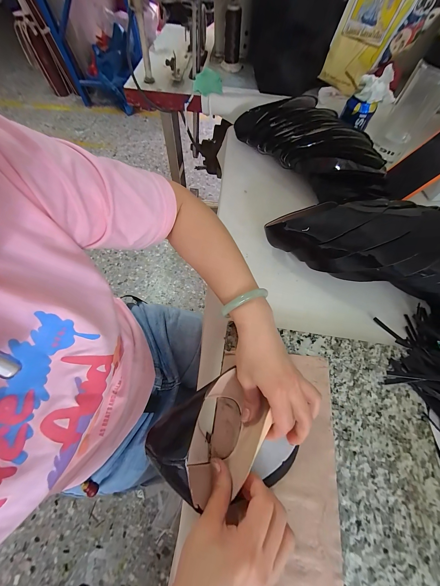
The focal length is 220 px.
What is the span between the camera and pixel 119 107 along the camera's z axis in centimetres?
190.7

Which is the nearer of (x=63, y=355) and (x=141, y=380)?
(x=63, y=355)

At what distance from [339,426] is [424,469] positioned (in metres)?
0.103

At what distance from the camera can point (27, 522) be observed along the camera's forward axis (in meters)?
0.792

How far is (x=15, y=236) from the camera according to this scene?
166mm

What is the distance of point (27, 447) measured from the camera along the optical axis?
7.01 inches

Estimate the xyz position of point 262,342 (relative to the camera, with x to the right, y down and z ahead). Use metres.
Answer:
(0.050, 0.057, 0.252)

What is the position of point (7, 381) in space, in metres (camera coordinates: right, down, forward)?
(-0.178, 0.074, 0.182)

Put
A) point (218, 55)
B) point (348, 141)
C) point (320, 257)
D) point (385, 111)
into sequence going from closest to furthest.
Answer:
point (320, 257)
point (348, 141)
point (385, 111)
point (218, 55)

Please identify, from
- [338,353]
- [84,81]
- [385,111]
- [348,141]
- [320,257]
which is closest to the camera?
[338,353]

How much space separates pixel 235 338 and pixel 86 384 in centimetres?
19.5

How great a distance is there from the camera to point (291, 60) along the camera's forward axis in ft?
1.752

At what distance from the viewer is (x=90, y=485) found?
325 mm

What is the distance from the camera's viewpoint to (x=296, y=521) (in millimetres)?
241

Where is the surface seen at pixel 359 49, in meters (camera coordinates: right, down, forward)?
(0.328, -0.574, 0.511)

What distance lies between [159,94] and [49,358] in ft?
2.290

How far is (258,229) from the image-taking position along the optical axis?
445 mm

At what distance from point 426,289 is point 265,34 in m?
0.739

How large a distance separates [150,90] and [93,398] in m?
0.737

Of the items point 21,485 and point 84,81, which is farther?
point 84,81

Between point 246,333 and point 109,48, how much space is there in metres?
2.853

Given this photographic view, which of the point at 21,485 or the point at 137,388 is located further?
the point at 137,388

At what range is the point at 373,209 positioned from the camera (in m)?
0.349
